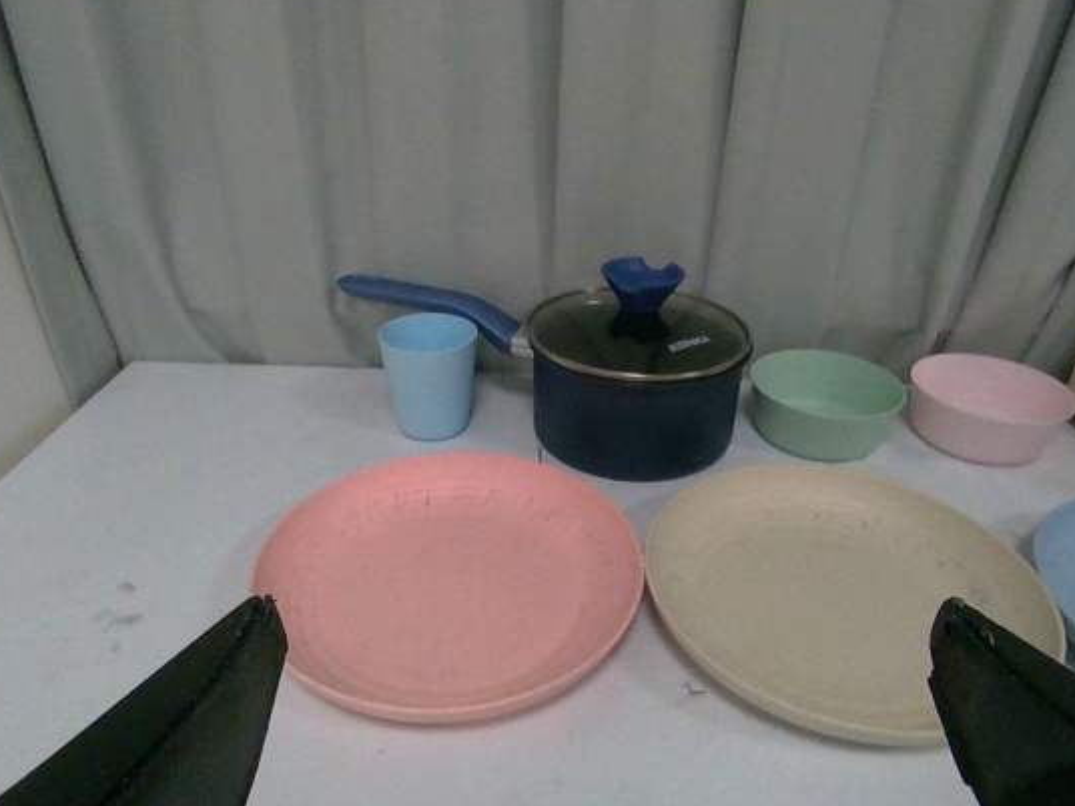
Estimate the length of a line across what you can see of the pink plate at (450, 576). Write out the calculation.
Actual size ~ 21.9 cm
Opposite edges: (251, 588), (642, 588)
Size in the image = 642 - 251 = 391 px
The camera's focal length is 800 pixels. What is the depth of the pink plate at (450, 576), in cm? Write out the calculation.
Distance from the camera = focal length * actual size / size in the image = 800 * 21.9 / 391 = 44.8 cm
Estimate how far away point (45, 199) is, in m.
0.629
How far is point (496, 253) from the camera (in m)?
0.663
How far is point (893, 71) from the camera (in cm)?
57.2
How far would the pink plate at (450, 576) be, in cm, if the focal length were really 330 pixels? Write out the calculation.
Distance from the camera = focal length * actual size / size in the image = 330 * 21.9 / 391 = 18.5 cm
